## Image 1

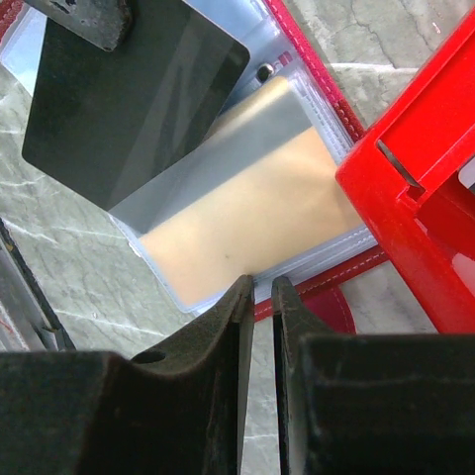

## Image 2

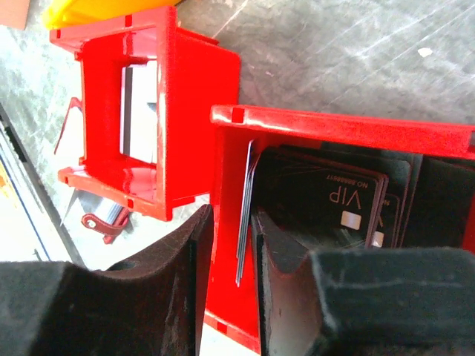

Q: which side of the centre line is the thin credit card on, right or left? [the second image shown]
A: right
